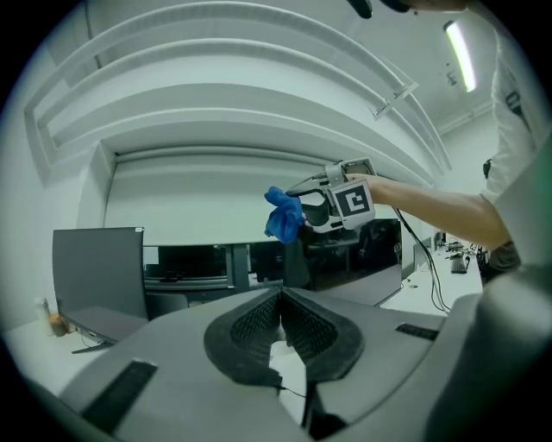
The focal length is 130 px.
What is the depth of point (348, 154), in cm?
91.6
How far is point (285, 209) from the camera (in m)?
0.26
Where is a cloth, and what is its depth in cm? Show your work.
Position in the image: (283, 216)
Edges: (284, 192), (285, 242)
Span in the image = √((285 − 284)² + (242 − 192)²) = 50 px
Actual span ≈ 10.6 cm
Depth = focal length × actual span / span in the image = 130 × 10.6 / 50 = 27.6 cm
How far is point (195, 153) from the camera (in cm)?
69.0
